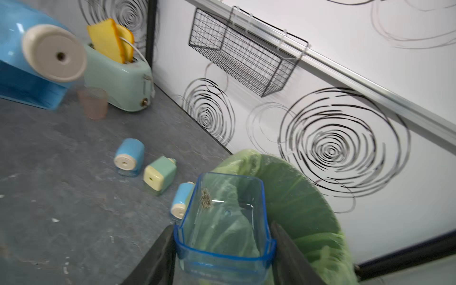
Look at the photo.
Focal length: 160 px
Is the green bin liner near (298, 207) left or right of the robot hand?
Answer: right
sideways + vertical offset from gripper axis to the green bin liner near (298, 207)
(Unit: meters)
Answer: 0.153 m right; 0.171 m down
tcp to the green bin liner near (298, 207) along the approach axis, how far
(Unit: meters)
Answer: 0.177 m
